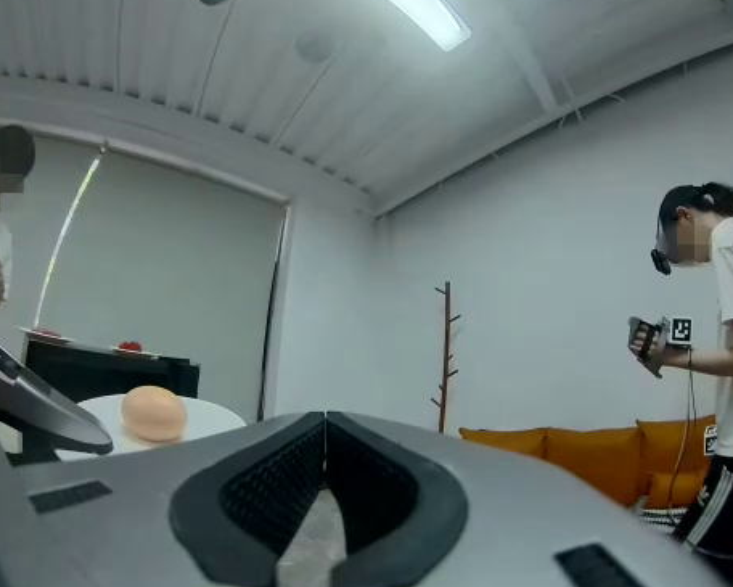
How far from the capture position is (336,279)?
6.955 feet

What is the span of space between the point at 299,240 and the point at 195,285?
905mm

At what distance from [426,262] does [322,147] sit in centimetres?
134.5

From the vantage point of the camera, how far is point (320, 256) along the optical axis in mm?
2048

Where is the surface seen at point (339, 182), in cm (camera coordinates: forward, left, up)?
(231.0, 24.3, 111.5)

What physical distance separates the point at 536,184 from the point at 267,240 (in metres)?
2.124

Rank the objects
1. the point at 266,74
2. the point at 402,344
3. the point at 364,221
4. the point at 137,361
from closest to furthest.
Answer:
the point at 137,361 < the point at 266,74 < the point at 402,344 < the point at 364,221

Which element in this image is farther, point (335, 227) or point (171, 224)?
point (335, 227)

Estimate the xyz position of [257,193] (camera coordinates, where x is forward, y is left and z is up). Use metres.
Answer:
(1.964, 0.958, 0.916)

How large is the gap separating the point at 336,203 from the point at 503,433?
7.439ft

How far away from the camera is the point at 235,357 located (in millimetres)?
1629

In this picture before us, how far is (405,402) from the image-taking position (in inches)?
73.67

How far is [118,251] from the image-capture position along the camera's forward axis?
1.146 m

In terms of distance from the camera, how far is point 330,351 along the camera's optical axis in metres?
1.933

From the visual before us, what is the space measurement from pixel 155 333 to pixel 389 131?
7.663 feet

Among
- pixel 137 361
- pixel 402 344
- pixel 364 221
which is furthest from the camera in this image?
pixel 364 221

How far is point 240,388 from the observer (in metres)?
1.611

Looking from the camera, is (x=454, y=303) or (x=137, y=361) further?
(x=454, y=303)

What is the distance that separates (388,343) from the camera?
2161mm

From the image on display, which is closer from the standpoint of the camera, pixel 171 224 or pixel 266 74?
pixel 266 74

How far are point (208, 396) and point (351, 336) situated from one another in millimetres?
1250

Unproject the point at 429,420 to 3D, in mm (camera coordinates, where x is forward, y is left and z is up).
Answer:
(1689, -490, -930)

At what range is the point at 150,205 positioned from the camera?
1.330 m
